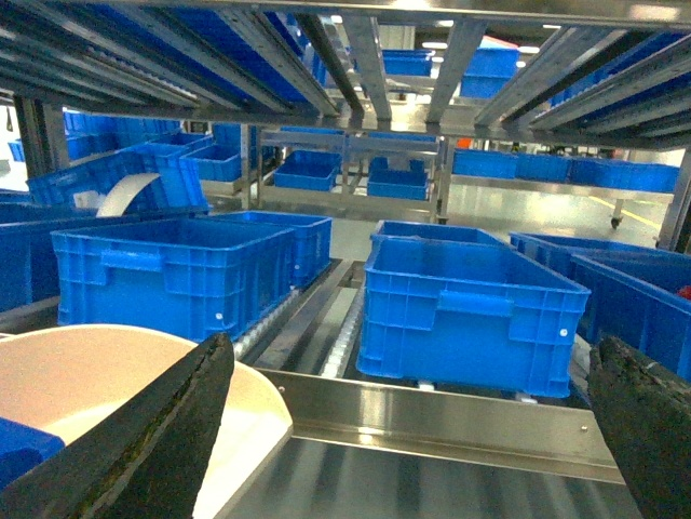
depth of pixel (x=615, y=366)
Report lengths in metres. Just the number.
0.090

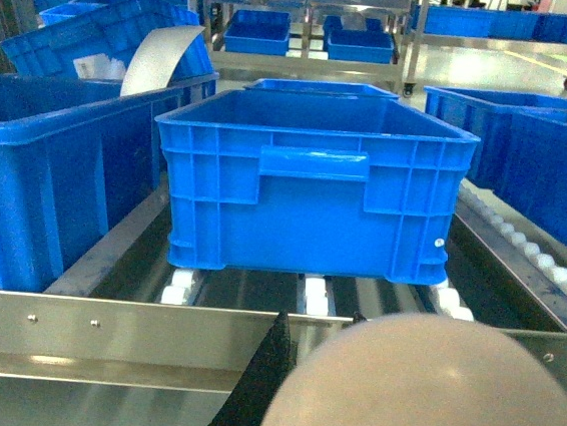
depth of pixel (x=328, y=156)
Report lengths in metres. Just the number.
0.375

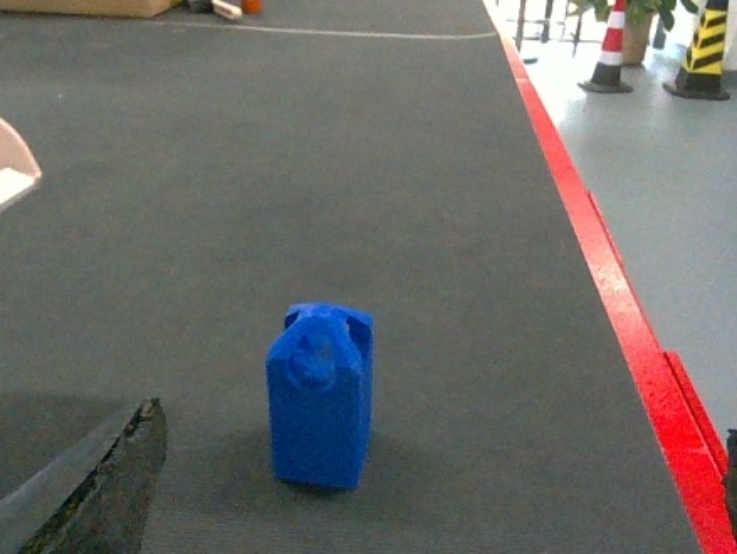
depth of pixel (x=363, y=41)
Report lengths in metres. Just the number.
1.291

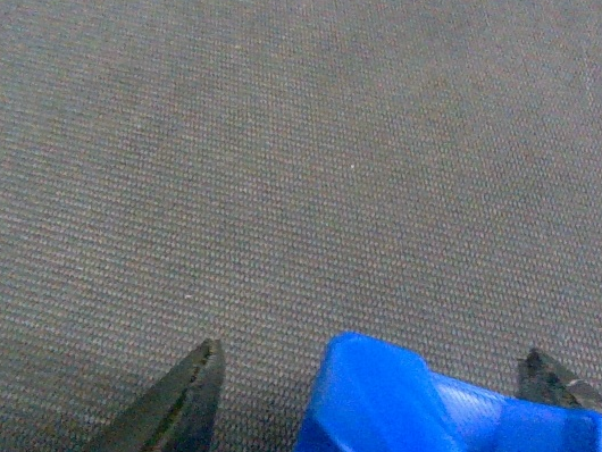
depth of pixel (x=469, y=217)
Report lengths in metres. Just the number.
0.137

